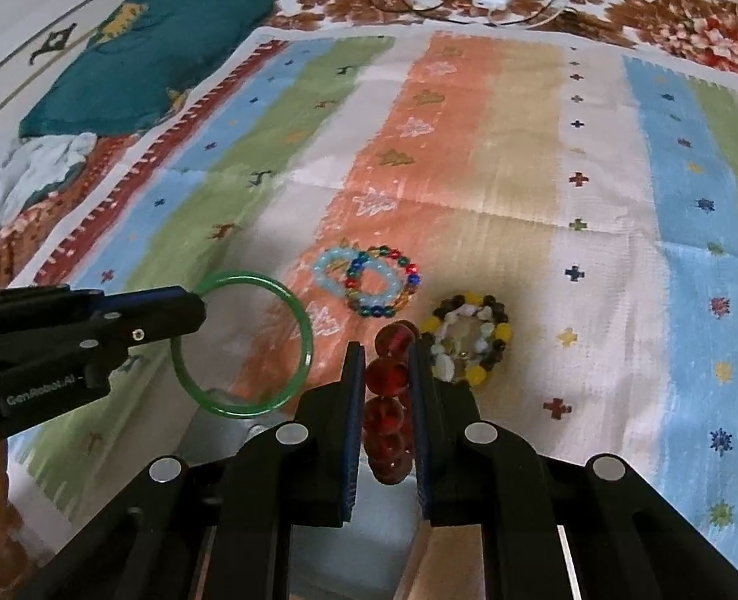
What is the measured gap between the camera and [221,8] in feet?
2.264

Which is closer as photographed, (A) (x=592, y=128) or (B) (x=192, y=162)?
(A) (x=592, y=128)

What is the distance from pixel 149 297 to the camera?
0.169 metres

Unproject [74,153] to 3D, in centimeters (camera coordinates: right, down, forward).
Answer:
(-53.5, -24.5, 56.7)

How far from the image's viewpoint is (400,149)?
0.426m

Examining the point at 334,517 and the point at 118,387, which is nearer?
the point at 334,517

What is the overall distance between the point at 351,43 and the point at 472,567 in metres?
0.734

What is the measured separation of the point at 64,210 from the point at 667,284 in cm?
74.5

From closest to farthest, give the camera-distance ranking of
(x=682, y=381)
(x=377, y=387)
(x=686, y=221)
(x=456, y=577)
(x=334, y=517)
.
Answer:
1. (x=334, y=517)
2. (x=377, y=387)
3. (x=456, y=577)
4. (x=682, y=381)
5. (x=686, y=221)

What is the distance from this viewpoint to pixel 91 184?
0.519 meters

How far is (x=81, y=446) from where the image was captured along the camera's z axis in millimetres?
280

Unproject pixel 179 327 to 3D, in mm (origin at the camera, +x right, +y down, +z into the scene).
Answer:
(-84, 14, 168)

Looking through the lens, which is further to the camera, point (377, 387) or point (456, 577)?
point (456, 577)

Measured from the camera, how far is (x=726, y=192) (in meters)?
0.306

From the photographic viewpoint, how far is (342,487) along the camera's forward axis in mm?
70

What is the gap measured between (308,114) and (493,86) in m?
0.248

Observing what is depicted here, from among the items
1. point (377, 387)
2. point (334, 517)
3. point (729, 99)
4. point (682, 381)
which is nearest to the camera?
point (334, 517)

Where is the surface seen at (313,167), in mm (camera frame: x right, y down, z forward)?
(-62, -144, 433)

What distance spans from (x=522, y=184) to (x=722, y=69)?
549 millimetres

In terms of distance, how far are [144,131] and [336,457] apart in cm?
68.9

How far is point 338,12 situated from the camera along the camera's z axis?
706mm

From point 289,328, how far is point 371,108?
0.316m

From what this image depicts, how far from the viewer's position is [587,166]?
363 mm
